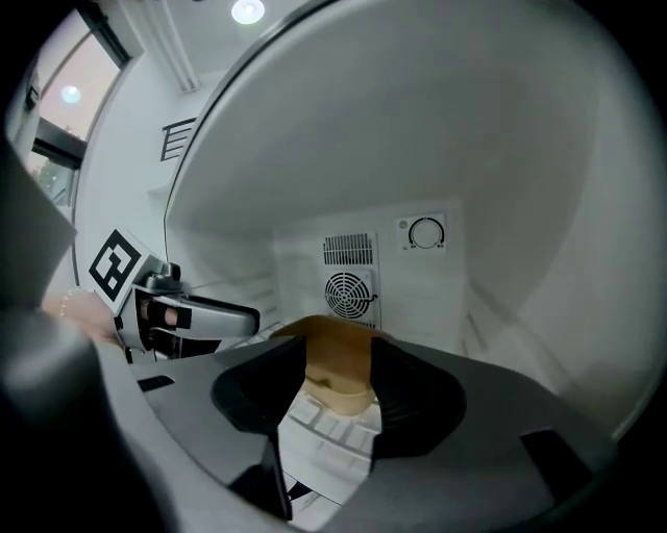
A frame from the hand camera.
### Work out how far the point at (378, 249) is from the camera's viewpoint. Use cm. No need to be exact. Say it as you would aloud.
Twenty-three centimetres

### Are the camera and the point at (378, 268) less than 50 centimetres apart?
Yes

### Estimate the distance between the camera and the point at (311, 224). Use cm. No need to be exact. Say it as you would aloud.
Twenty-eight centimetres

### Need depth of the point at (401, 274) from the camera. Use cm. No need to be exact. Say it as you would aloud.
Twenty-one centimetres

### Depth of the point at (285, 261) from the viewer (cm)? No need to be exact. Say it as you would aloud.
Thirty-three centimetres

